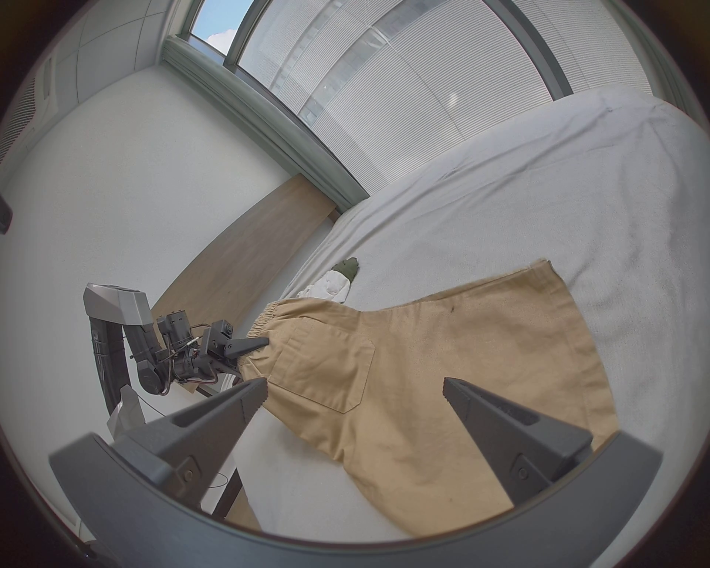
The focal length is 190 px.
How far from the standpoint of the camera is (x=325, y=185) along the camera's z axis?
4.244 ft

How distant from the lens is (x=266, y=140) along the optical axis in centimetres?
111.7

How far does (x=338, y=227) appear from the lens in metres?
1.176

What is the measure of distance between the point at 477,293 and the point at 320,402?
24.8cm

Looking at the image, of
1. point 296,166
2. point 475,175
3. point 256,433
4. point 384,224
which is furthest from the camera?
point 296,166

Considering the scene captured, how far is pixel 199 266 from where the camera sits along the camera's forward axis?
2.654 ft

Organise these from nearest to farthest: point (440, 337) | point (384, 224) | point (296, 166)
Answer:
point (440, 337), point (384, 224), point (296, 166)

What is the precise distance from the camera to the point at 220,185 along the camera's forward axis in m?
0.975

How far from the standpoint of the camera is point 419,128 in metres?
0.898

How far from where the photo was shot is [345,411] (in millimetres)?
228

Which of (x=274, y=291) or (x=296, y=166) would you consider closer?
(x=274, y=291)

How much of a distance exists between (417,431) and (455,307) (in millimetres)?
157

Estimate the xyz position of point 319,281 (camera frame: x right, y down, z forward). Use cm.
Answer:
(-10.4, -0.9, 56.6)

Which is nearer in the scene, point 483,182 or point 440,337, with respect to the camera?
point 440,337

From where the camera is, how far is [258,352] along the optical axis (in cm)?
23.8

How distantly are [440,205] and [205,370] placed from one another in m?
0.604

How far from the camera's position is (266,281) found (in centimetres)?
100.8

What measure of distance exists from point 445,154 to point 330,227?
3.048ft

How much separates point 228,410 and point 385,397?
0.206 metres

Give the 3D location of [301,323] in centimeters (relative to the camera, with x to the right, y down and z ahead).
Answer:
(-7.7, 5.6, 27.0)

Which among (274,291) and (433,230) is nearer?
(433,230)

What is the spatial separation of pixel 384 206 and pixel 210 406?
0.862m

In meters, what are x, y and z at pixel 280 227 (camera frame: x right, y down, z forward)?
(-0.462, -0.357, 1.126)
